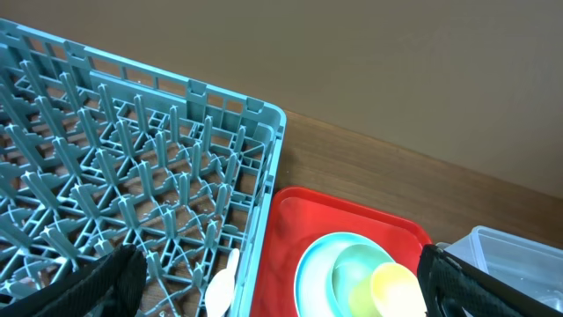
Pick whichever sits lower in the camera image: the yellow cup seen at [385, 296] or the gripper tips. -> the yellow cup seen at [385, 296]
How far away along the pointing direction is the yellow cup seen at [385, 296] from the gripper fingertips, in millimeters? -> 165 mm
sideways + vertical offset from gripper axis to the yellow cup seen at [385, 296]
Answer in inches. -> 4.9 in right, 9.0 in down
